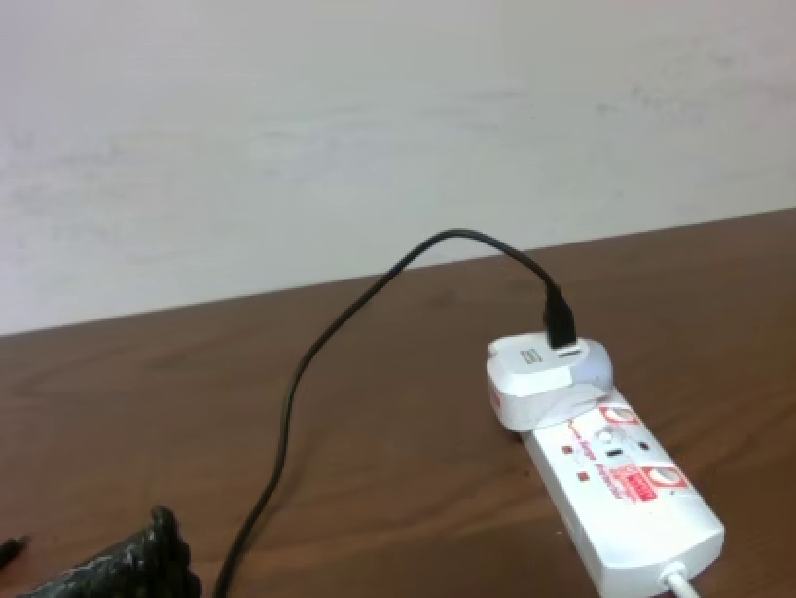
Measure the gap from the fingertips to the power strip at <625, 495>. 219 mm
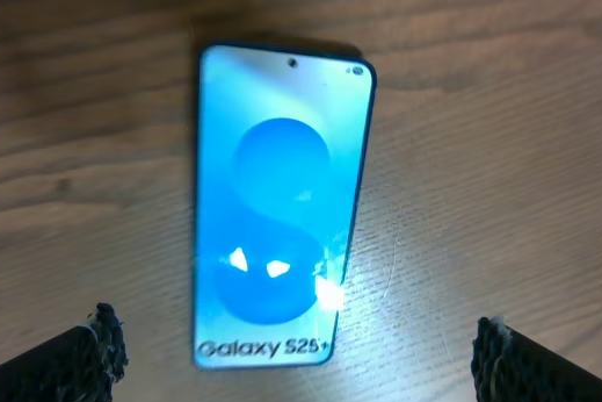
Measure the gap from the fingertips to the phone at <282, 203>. 85 mm
